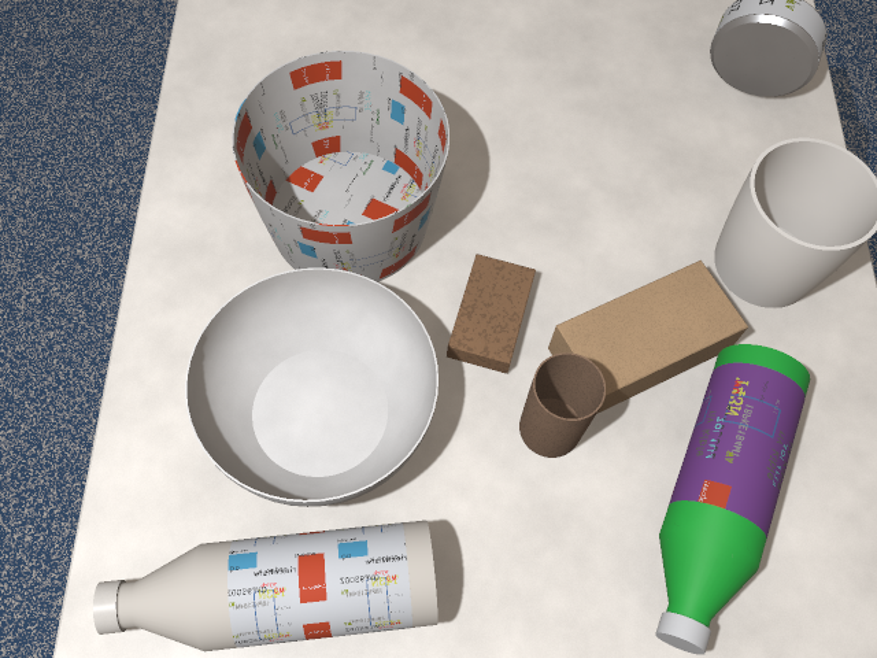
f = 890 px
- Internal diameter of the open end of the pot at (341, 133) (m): 0.142
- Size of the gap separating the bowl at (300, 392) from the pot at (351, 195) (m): 0.012
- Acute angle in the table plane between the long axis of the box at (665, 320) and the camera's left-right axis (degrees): 27
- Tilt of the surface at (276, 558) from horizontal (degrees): 23
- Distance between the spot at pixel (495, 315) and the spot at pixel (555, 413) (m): 0.081
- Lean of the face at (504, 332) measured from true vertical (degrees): 90
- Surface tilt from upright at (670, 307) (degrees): 90
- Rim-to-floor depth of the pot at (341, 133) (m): 0.100
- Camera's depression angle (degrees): 64
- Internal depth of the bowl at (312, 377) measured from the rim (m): 0.061
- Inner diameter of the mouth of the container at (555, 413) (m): 0.043
